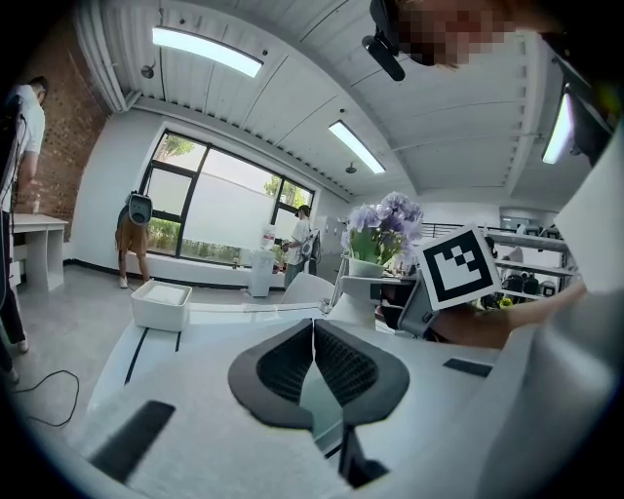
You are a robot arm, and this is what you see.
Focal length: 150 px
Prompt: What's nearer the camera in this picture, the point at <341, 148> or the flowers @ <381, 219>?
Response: The flowers @ <381, 219>

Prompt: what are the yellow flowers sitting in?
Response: They're purple, not yellow, and in a white pot.

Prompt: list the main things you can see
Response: Black gripper jaws, a white table, a white bin, a potted plant, a black and white marker, shelves, windows, ceiling lights and several people.

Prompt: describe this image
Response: A fisheye view from a gripper over a white table in a bright room, with people standing near the windows and someone close by on the right with their face blurred out.

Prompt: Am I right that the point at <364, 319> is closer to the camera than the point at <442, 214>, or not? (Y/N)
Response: Y

